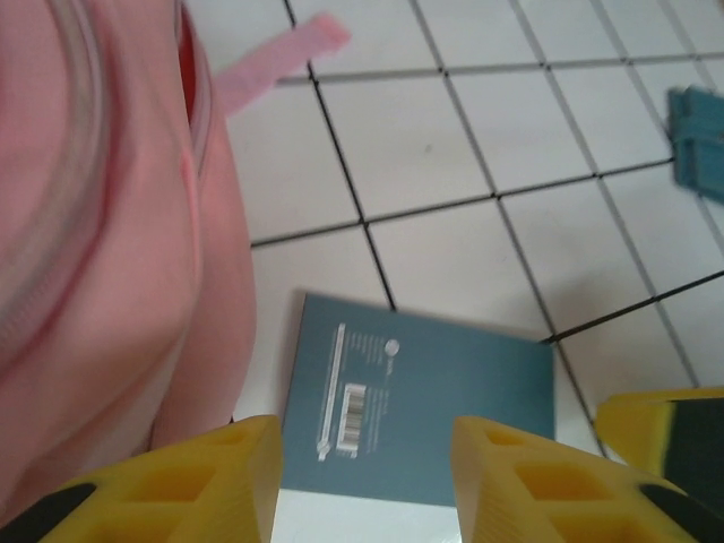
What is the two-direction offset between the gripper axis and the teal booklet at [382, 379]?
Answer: 0.9 centimetres to the right and 7.4 centimetres down
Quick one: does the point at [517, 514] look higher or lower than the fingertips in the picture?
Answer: lower
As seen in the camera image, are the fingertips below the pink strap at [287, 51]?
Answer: yes
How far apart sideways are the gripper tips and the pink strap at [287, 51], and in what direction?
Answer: 4.8 centimetres to the left
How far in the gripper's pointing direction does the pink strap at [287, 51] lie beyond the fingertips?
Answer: 24.6 centimetres
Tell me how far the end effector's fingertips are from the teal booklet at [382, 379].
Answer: 13.1 centimetres
